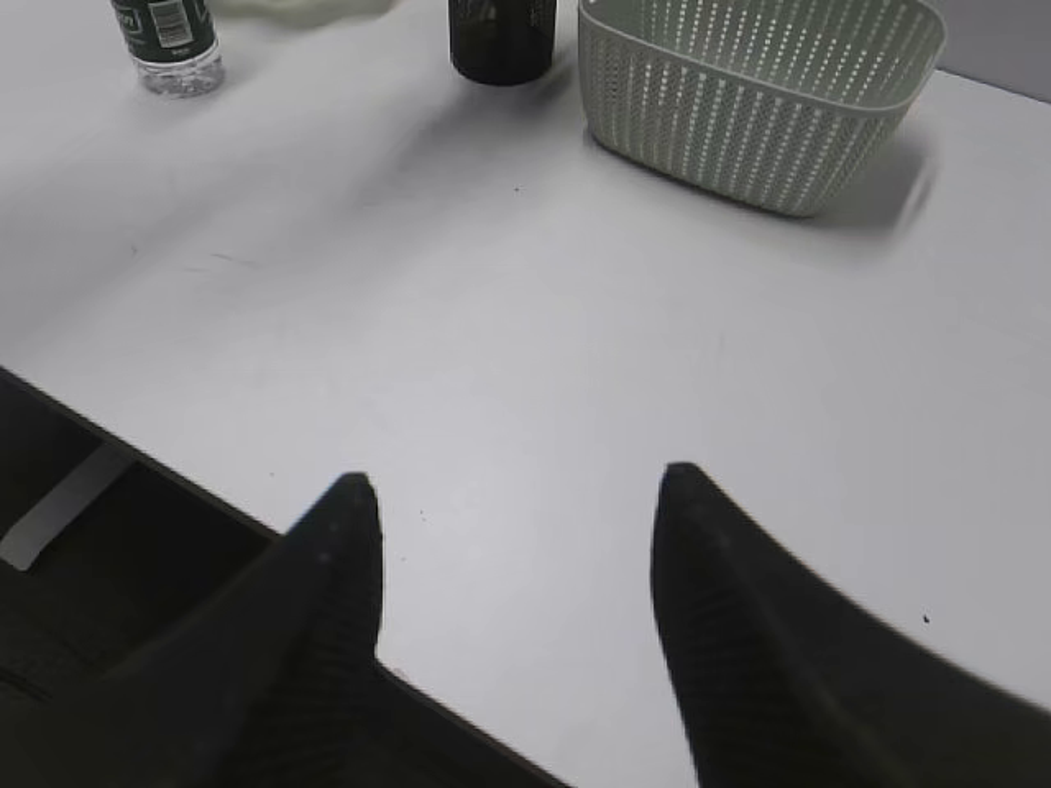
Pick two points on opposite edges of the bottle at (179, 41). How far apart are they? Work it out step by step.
Actual size ≈ 5.5 cm
Opposite edges: (131, 54), (214, 32)
Size in pixels = √((214 − 131)² + (54 − 32)²) = 86 px
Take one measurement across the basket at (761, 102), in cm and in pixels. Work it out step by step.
Actual size ≈ 18.9 cm
Opposite edges: (585, 108), (907, 108)
Size in pixels = 907 − 585 = 322 px
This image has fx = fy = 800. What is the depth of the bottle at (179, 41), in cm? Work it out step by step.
Distance from the camera = focal length × actual size / size in pixels = 800 × 5.5 / 86 = 51.2 cm
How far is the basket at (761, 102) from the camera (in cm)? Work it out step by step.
Distance from the camera = focal length × actual size / size in pixels = 800 × 18.9 / 322 = 47.0 cm
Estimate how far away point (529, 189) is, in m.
0.510
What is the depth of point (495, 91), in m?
0.576
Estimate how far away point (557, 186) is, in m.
0.512
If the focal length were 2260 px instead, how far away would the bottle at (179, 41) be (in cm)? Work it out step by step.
Distance from the camera = focal length × actual size / size in pixels = 2260 × 5.5 / 86 = 144.5 cm
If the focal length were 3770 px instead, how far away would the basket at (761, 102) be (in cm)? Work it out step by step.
Distance from the camera = focal length × actual size / size in pixels = 3770 × 18.9 / 322 = 221.3 cm
